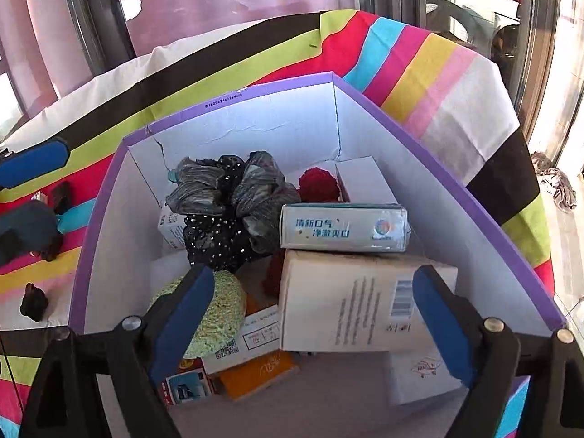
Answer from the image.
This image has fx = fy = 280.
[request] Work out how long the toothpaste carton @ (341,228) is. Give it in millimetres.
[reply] Maybe 72 millimetres.
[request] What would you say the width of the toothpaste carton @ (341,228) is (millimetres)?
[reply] Around 27 millimetres across.
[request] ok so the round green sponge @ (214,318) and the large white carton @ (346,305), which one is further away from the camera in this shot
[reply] The round green sponge lies farther out.
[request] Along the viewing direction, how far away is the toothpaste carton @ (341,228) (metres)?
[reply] Around 0.15 metres.
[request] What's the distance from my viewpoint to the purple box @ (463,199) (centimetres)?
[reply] About 14 centimetres.
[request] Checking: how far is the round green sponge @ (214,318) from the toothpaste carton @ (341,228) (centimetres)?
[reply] It's about 10 centimetres.
